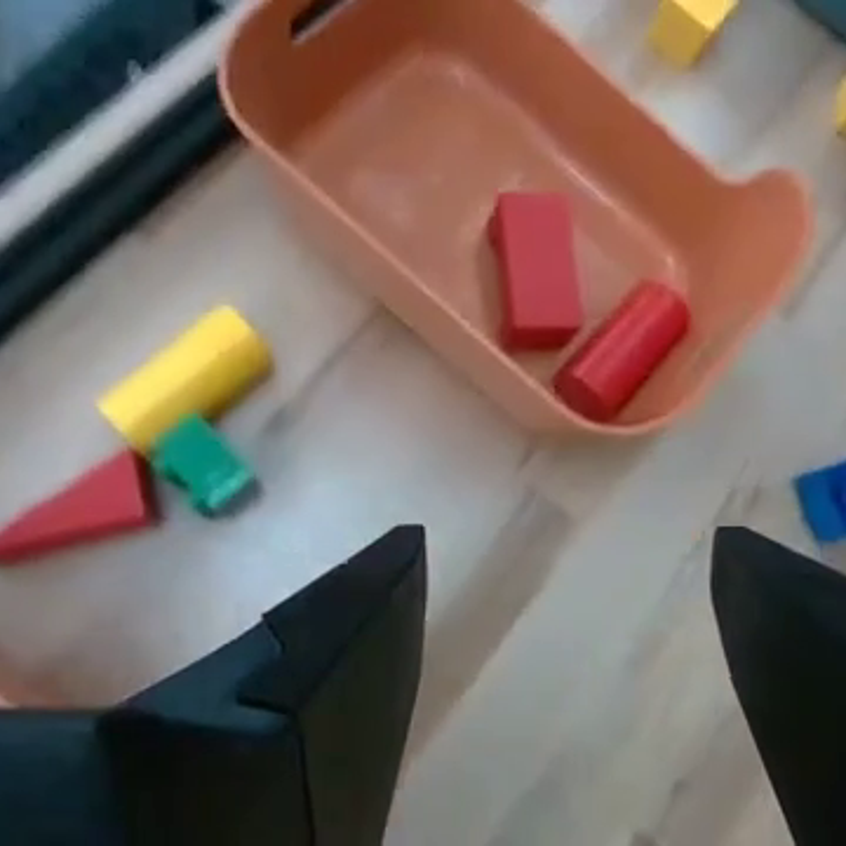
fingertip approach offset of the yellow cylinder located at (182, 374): 17 cm
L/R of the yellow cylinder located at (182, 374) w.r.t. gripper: left
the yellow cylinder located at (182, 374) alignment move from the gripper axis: 13 cm to the left / 2 cm down
